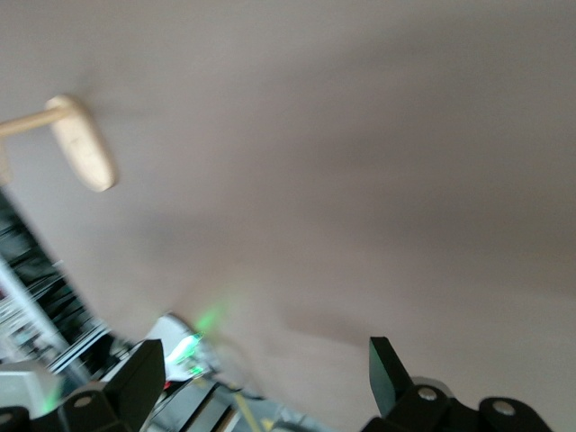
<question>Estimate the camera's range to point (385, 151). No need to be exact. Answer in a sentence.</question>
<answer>Seen from the camera, point (385, 151) lies at a depth of 17 inches.</answer>
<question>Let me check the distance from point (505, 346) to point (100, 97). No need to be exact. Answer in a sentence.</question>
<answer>Point (505, 346) and point (100, 97) sit about 32 inches from each other.</answer>
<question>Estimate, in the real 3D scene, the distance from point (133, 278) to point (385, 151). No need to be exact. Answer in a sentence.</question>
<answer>The estimated distance from point (385, 151) to point (133, 278) is 36 inches.</answer>
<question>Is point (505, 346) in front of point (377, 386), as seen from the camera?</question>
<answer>nope</answer>
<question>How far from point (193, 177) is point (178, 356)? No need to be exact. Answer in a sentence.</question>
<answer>Point (178, 356) and point (193, 177) are 24 inches apart.</answer>
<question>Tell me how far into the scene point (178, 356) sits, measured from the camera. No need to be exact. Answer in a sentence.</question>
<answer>The range from the camera to point (178, 356) is 40 inches.</answer>
